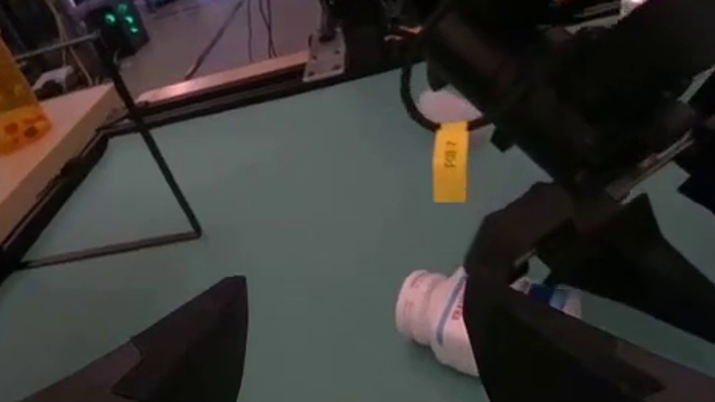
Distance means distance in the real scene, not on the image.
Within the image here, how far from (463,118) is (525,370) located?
36.7 centimetres

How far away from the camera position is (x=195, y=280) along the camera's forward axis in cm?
37.4

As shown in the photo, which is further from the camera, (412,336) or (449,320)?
(412,336)

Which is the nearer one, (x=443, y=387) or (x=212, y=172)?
(x=443, y=387)

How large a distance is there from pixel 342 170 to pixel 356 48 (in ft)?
0.71

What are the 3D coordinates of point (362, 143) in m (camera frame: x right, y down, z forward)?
(0.004, -0.055, 0.484)

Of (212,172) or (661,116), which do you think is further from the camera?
(212,172)

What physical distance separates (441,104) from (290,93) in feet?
0.77

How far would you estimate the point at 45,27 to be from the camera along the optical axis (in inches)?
140.57

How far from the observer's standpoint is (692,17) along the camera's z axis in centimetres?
18.5

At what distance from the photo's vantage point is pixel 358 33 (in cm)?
60.0

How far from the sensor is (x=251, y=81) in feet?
2.16

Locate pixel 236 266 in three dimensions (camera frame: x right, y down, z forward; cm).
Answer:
(-9.4, 5.1, 37.8)

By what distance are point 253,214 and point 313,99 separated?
21.3 centimetres

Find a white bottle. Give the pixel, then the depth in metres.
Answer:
(441, 316), 0.249 metres

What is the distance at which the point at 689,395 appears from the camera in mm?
61

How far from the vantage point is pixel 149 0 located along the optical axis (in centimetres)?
415.5

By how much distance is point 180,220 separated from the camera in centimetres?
44.9
